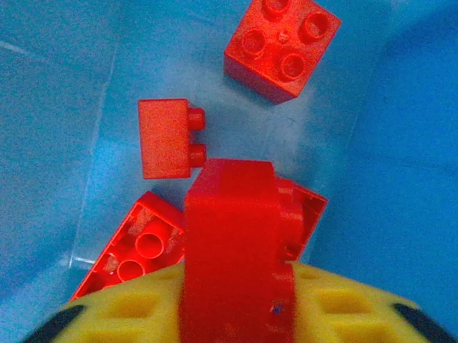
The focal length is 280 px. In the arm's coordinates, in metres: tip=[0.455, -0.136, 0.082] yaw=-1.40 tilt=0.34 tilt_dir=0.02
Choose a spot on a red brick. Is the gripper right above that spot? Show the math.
Red brick: at (236, 243)
Spot straight below the gripper: (236, 277)
Error right in the picture ≈ -0.001 m
Error up in the picture ≈ 0.022 m
Picture right, in the arm's axes = (cos(yaw), sin(yaw)) = (cos(-1.40), sin(-1.40)) = (0.170, -0.985)
Picture up, in the arm's axes = (-sin(yaw), cos(yaw)) = (0.985, 0.170)
Move = error right × picture right + error up × picture up = -0.001 × (0.170, -0.985) + 0.022 × (0.985, 0.170) = (0.021, 0.005) m
Goal = tip + move = (0.455, -0.136) + (0.021, 0.005) = (0.476, -0.131) m
Distance to move = √(0.021² + 0.005²) = 0.022 m
Lined up (within 0.02 m)? 0.022 ≥ 0.02, so no
